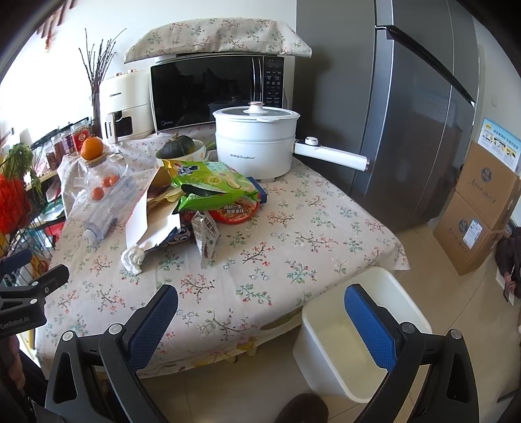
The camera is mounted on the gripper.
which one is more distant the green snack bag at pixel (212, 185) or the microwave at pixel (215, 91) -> the microwave
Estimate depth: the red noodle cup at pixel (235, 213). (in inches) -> 15.4 inches
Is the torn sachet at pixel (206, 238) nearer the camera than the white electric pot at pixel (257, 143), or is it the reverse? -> the torn sachet
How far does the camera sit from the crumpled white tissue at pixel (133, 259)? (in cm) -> 27.9 centimetres
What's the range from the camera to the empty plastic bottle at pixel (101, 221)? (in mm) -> 329 millimetres
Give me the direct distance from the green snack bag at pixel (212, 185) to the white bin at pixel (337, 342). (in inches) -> 16.9 inches
